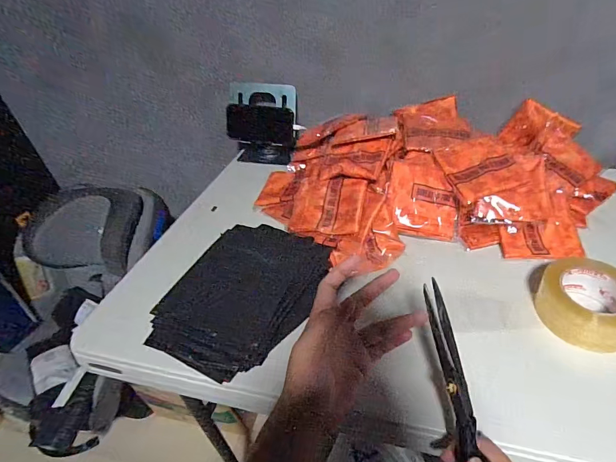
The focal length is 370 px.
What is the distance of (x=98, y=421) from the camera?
1071 mm

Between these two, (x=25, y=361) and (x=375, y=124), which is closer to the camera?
(x=375, y=124)

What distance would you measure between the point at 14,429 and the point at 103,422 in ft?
1.40

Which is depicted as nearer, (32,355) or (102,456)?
(102,456)

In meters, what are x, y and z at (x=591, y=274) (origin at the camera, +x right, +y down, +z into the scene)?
(0.386, 0.059, 0.459)

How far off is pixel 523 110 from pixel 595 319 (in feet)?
1.43

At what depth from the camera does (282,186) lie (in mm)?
742

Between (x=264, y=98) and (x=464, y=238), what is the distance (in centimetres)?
52.2

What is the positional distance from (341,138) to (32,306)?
1104 millimetres

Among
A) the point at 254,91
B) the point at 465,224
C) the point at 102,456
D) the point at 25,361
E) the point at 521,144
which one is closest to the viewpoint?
the point at 465,224

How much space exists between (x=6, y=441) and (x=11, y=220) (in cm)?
70.8

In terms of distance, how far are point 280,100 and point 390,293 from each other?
1.679 ft

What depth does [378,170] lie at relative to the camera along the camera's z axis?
0.64m

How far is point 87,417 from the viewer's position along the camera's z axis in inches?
41.14

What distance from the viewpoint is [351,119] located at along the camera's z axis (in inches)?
29.50

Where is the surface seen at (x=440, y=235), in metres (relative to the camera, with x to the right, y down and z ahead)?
(0.228, 0.007, 0.604)

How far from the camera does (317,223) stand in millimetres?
616

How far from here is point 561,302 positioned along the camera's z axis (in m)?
0.45

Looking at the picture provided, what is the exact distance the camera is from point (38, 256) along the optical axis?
119.1 cm

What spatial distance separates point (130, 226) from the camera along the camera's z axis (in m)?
1.10

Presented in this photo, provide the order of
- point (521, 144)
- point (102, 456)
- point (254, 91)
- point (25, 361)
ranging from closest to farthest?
point (521, 144)
point (254, 91)
point (102, 456)
point (25, 361)

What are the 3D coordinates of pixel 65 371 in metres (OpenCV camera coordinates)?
(-0.710, 0.417, 1.171)

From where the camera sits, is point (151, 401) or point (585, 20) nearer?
point (585, 20)
